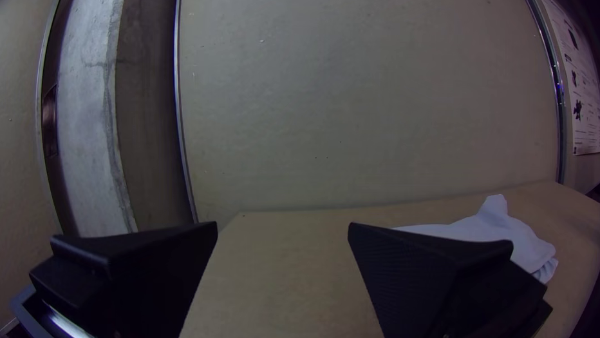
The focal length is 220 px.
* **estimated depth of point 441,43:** 18.4 inches
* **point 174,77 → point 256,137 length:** 13.0 inches
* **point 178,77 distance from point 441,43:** 30.9 inches
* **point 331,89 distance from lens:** 21.0 inches
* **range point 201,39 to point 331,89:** 16.1 inches
